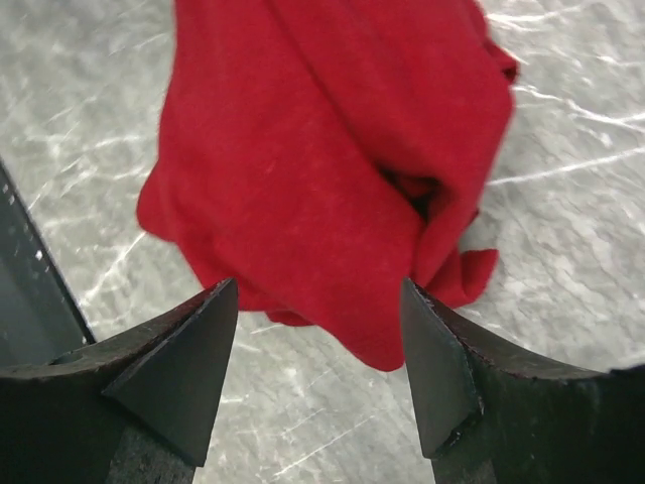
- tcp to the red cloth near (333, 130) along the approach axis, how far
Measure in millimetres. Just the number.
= 80
